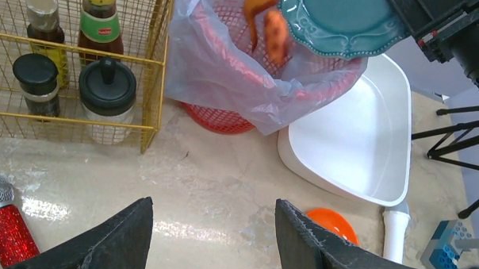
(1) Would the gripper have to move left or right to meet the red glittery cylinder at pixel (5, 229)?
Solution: For the red glittery cylinder at pixel (5, 229), it's left.
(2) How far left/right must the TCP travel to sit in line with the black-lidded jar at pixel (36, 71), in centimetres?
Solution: My estimate is 20 centimetres left.
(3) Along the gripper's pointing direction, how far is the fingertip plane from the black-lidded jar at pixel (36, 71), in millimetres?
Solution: Approx. 209 millimetres.
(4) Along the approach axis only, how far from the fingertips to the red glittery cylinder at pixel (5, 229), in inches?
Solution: That'd be 4 inches.
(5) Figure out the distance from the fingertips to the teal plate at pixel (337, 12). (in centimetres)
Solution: About 38 centimetres from the teal plate at pixel (337, 12).
